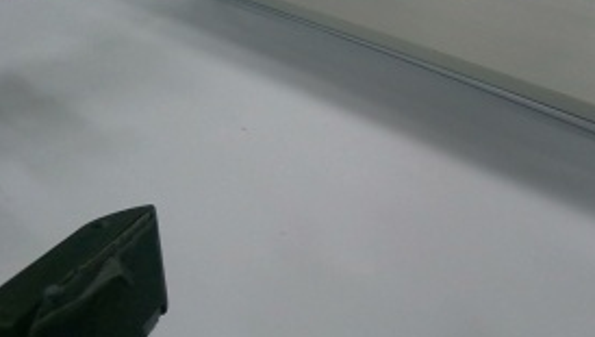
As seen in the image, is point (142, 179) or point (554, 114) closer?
point (554, 114)

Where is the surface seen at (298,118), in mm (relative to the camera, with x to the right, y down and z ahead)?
(1, -27, 266)

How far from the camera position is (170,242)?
228 millimetres

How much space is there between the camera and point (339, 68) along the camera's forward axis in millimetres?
290

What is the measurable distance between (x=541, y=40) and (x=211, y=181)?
189mm

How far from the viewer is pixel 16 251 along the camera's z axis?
24.7cm

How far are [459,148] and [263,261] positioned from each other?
0.11 metres

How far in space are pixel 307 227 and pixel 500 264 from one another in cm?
8.5

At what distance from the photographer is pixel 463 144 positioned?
0.23m

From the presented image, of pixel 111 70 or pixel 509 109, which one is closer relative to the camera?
pixel 509 109

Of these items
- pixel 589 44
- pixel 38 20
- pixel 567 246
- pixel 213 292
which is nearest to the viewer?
pixel 567 246

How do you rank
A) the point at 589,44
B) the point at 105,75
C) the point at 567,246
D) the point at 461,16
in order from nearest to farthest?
the point at 567,246 → the point at 589,44 → the point at 461,16 → the point at 105,75

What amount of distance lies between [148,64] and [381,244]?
0.730ft

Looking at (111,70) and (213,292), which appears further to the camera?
(111,70)

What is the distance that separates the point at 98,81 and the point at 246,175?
0.15 meters

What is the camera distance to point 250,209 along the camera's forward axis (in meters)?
0.23

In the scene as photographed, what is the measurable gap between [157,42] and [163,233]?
179 millimetres

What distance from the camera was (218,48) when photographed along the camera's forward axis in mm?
335

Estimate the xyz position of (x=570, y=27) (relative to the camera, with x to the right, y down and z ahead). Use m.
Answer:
(0.147, -0.076, 0.243)

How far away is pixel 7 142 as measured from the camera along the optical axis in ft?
1.02

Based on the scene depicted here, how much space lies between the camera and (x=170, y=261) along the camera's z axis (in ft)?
0.72

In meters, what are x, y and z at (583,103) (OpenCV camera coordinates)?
(0.131, -0.030, 0.205)

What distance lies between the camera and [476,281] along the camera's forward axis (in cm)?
17.7
